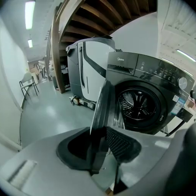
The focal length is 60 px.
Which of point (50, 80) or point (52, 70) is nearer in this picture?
point (52, 70)

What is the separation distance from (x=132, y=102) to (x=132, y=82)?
58.0 cm

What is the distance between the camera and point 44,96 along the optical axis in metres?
1.29

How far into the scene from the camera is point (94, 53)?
525 mm

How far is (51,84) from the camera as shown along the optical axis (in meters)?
1.92

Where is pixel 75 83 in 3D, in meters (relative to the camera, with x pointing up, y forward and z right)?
(0.211, 0.823, -0.330)

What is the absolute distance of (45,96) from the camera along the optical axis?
1.30 meters

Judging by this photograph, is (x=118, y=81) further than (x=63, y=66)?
No

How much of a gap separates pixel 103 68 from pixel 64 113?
0.94 metres

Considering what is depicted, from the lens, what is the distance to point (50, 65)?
1218 millimetres

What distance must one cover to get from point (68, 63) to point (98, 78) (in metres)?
0.52

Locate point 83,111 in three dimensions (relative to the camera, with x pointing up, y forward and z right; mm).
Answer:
(-237, 972, -242)

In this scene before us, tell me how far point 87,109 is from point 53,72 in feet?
4.42

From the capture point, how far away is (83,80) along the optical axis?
0.72 metres

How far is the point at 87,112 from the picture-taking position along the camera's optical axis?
3.180ft

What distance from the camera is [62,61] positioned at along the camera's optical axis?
4.324 feet

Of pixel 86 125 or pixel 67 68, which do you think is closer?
pixel 86 125
